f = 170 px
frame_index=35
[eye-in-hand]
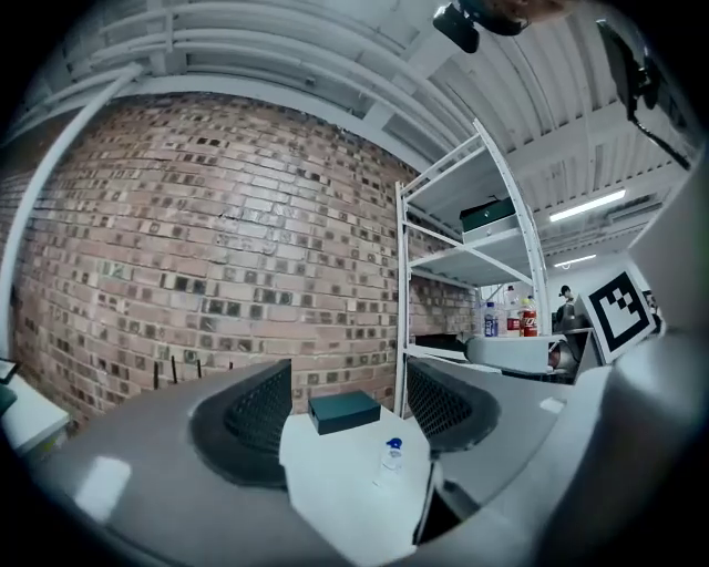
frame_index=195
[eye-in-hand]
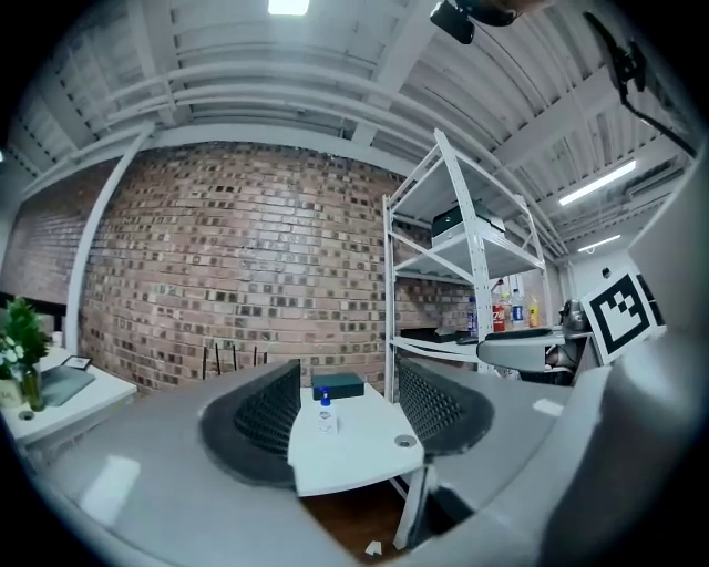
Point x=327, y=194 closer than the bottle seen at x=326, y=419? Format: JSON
{"result": false}
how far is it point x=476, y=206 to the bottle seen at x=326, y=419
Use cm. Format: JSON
{"result_cm": 93.6}
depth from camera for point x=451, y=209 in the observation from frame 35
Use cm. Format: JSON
{"result_cm": 98.2}
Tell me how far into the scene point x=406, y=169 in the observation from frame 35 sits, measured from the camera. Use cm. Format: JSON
{"result_cm": 116.1}
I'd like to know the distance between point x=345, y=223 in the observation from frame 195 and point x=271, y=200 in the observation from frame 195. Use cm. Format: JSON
{"result_cm": 48.0}
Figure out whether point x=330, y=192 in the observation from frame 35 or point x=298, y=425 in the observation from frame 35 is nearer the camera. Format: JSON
{"result": "point x=298, y=425 in the observation from frame 35"}
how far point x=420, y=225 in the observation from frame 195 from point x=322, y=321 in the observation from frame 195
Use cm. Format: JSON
{"result_cm": 100.3}
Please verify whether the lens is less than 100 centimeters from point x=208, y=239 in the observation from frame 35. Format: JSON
{"result": true}
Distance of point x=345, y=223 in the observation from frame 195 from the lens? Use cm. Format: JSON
{"result_cm": 104.4}
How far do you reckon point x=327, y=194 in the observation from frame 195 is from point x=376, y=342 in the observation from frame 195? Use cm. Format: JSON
{"result_cm": 100.2}
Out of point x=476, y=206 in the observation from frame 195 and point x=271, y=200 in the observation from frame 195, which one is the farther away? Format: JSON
{"result": "point x=271, y=200 in the observation from frame 195"}
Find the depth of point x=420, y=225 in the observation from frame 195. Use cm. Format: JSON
{"result_cm": 121.8}
